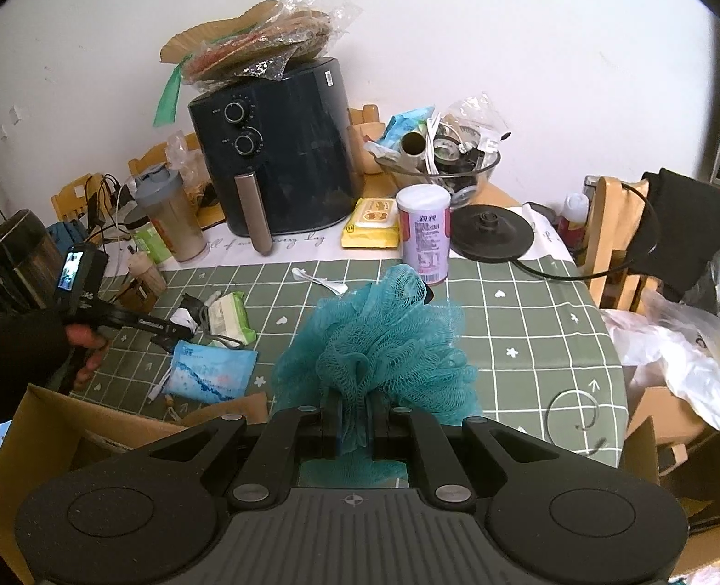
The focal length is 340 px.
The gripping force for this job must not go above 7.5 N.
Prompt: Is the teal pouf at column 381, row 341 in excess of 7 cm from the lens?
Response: yes

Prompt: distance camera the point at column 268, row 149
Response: 48.3 cm

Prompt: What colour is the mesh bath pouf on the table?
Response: Teal, or blue-green

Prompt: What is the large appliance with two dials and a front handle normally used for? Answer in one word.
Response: Cooking

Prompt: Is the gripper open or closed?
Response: The gripper is mostly closed, with only a narrow gap between its fingers.

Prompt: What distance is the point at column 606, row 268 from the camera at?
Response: 42.4 cm

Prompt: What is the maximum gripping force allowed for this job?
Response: 7.5 N

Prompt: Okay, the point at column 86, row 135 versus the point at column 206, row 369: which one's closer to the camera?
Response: the point at column 206, row 369

